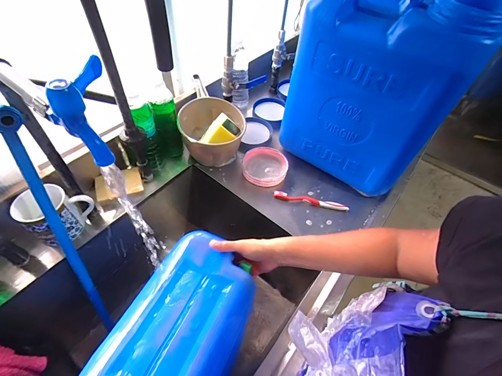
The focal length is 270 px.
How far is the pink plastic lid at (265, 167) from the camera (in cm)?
72.4
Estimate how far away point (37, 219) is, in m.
0.508
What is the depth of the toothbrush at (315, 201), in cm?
67.6
